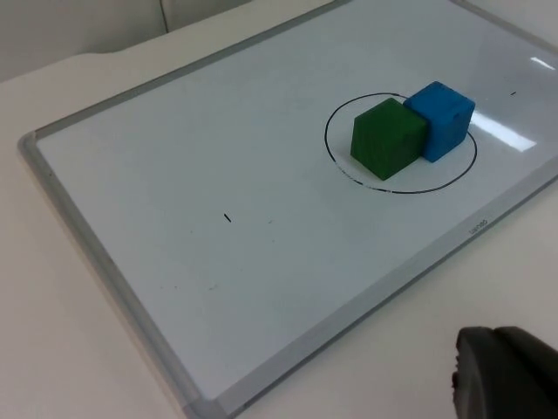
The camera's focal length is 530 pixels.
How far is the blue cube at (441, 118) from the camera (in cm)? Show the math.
True size ≈ 6.7 cm
Edge pixels: (422, 89), (458, 144)
Size in pixels = sqrt((458 - 422)^2 + (144 - 89)^2) = 66 px
Distance = focal length * true size / size in pixels = 530 * 6.7 / 66 = 53.8 cm
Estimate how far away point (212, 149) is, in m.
0.566
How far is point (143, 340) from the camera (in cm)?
42.4
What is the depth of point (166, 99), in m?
0.625
